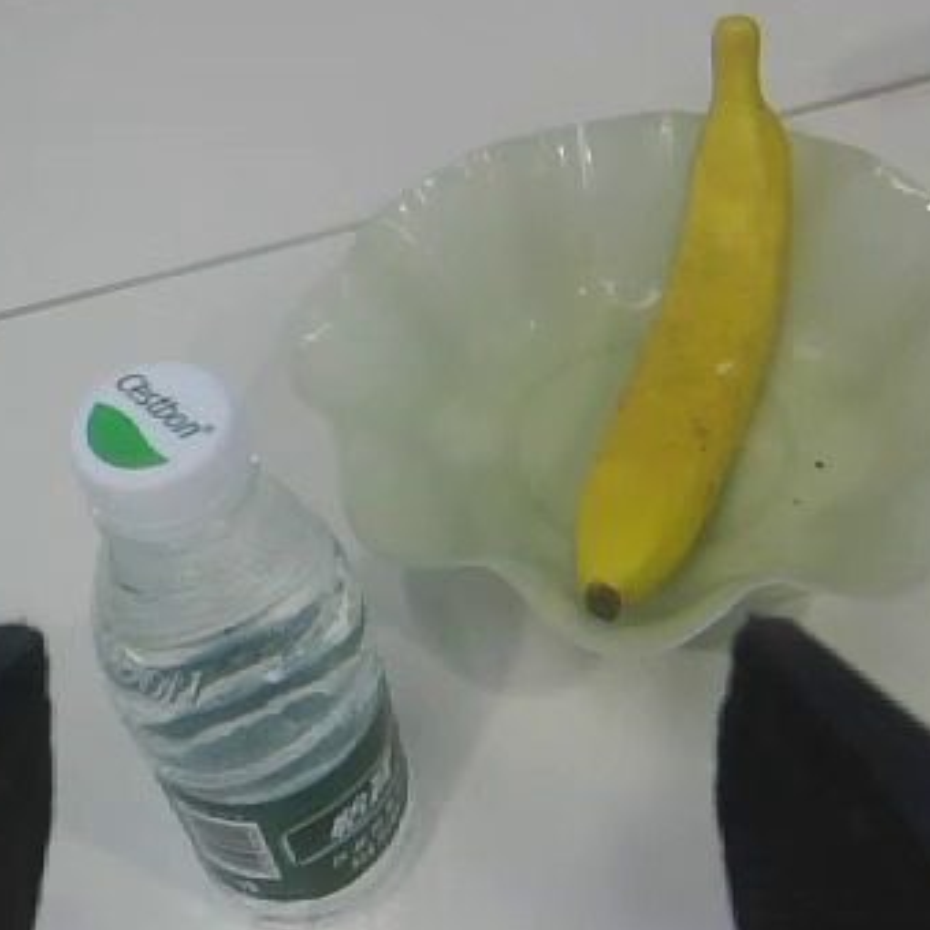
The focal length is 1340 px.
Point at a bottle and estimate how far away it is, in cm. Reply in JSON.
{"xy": [231, 641], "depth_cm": 26.6}
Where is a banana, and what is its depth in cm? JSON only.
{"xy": [687, 406], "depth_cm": 41.1}
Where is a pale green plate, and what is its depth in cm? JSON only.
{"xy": [469, 346], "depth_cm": 47.5}
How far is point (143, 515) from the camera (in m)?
0.240
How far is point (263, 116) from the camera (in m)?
0.612
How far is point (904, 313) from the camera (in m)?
0.434
